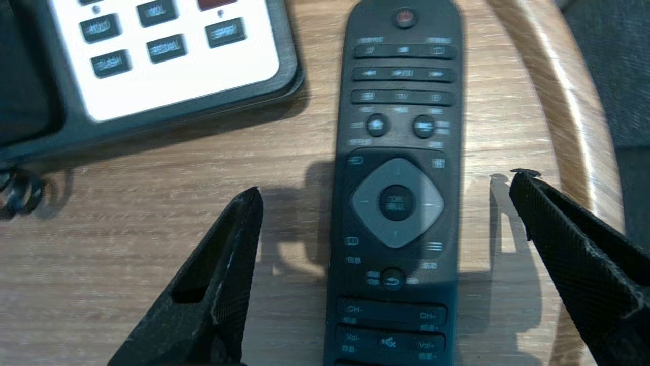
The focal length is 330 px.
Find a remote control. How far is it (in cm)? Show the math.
Pixel: (401, 92)
Edges: (335, 180), (460, 186)
Span in the image = √((460 - 335)² + (186 - 180)²) = 125 px
Physical span ≈ 4.6 cm
Depth = focal length × physical span / span in the image = 330 × 4.6 / 125 = 12.1 cm
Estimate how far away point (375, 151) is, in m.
0.123
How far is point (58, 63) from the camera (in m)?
0.123
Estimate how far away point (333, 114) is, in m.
0.140
